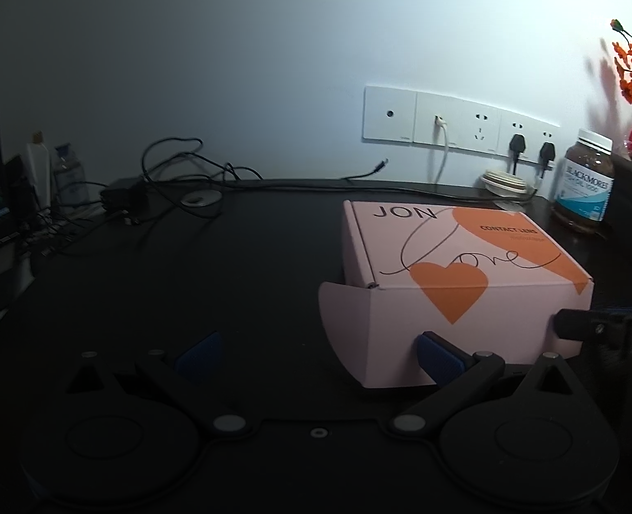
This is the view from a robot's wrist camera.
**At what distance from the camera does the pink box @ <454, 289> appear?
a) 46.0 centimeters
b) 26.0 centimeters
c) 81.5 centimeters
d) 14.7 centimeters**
d)

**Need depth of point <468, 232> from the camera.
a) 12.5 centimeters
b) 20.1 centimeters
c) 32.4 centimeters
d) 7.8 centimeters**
b)

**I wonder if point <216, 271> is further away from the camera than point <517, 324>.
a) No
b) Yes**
b)

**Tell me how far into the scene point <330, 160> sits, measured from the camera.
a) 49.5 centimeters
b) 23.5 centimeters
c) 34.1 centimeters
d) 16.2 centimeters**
a)

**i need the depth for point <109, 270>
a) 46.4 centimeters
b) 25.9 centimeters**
b)

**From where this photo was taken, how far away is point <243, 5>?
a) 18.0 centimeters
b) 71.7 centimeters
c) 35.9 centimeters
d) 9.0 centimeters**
c)

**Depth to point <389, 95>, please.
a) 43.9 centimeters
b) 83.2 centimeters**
a)

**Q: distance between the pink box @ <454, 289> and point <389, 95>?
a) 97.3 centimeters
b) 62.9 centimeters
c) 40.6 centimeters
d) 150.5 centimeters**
c)

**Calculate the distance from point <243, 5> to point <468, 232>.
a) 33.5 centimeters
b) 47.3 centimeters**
b)

